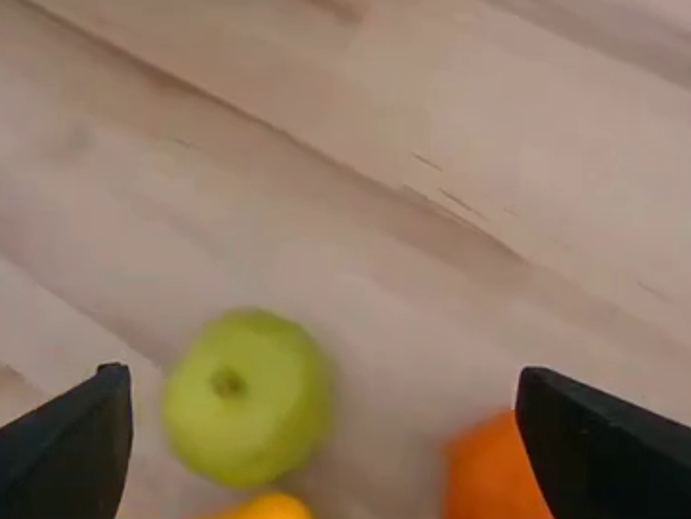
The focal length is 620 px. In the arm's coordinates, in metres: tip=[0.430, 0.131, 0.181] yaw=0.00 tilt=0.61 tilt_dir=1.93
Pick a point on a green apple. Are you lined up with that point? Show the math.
Green apple: at (247, 395)
Where the gripper would land if lowered straight down: (395, 403)
Offset right in the picture ≈ -0.055 m
Offset up in the picture ≈ 0.003 m
Picture right, in the arm's axes = (cos(yaw), sin(yaw)) = (cos(0.00), sin(0.00)) = (1.000, 0.000)
Picture up, in the arm's axes = (-sin(yaw), cos(yaw)) = (0.000, 1.000)
Move = offset right * picture right + offset up * picture up = -0.055 * (1.000, 0.000) + 0.003 * (0.000, 1.000) = (-0.055, 0.003) m
New position = tip + move = (0.430, 0.131) + (-0.055, 0.003) = (0.375, 0.134) m
Length of the move = sqrt((-0.055)^2 + 0.003^2) = 0.055 m
Lined up (within 0.02 m)? 0.055 >= 0.02, so no
